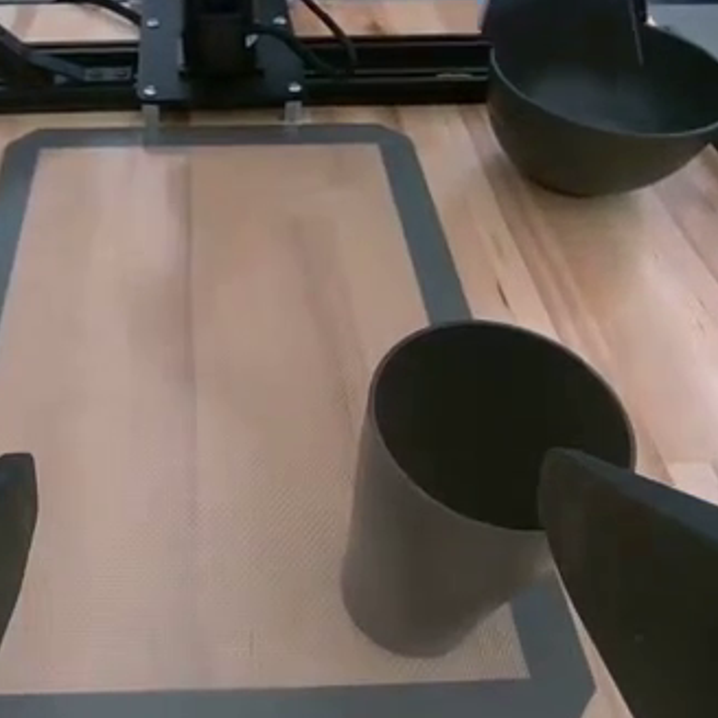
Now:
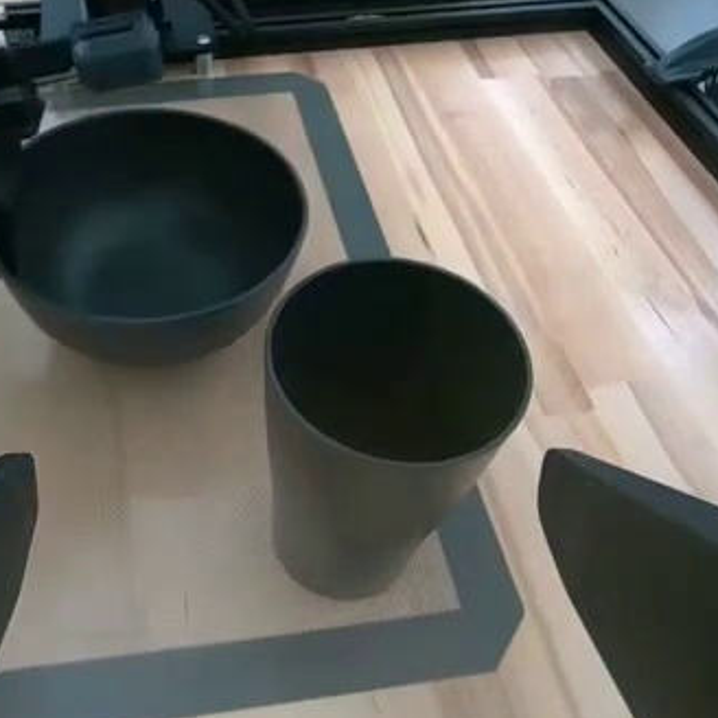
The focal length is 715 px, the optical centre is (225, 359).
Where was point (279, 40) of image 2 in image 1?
[367, 92]
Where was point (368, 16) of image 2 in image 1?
[458, 74]
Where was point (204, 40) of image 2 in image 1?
[295, 88]
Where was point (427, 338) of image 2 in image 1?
[522, 403]
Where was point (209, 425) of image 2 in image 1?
[281, 467]
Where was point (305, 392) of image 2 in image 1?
[392, 446]
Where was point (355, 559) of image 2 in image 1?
[431, 617]
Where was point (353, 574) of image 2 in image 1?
[425, 632]
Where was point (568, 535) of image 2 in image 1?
on the gripper
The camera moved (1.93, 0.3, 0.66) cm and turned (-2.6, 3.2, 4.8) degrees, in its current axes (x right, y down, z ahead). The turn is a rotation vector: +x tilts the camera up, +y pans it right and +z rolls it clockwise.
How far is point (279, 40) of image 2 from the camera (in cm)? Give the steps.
In image 1: (367, 92)
Lens distortion: small
Without the rotation = (367, 92) rotated by (2.6, -3.2, -4.8) degrees = (304, 47)
Shift in x = 304 − 279 = 25 px
Pixels from centre = 304 − 225 = 79 px
Depth = (focal length × move right − pixels from centre × move ahead) ÷ shift = (715 × 1.93 − 79 × 0.66) ÷ 25 = (1379.95 − 52.14) ÷ 25 = 1327.81 ÷ 25 = 53.1 cm
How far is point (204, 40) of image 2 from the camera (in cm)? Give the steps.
In image 1: (295, 88)
Lens distortion: small
Without the rotation = (295, 88) rotated by (2.6, -3.2, -4.8) degrees = (231, 48)
Shift in x = 231 − 204 = 27 px
Pixels from centre = 231 − 225 = 6 px
Depth = (focal length × move right − pixels from centre × move ahead) ÷ shift = (715 × 1.93 − 6 × 0.66) ÷ 27 = (1379.95 − 3.96) ÷ 27 = 1375.99 ÷ 27 = 51.0 cm
